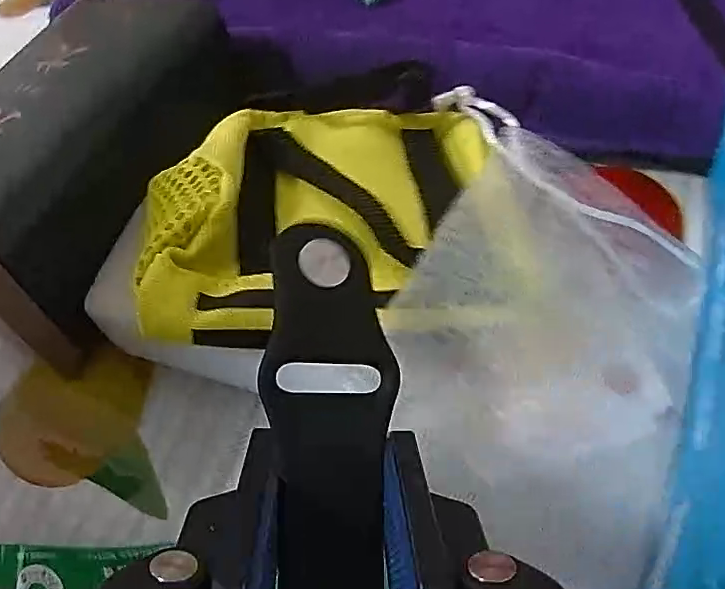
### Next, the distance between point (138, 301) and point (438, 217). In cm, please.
Approx. 7.8 cm.

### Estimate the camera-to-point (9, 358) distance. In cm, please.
Approx. 19.0 cm.

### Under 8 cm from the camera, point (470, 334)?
No.

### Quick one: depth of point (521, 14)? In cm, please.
Approx. 25.1 cm.

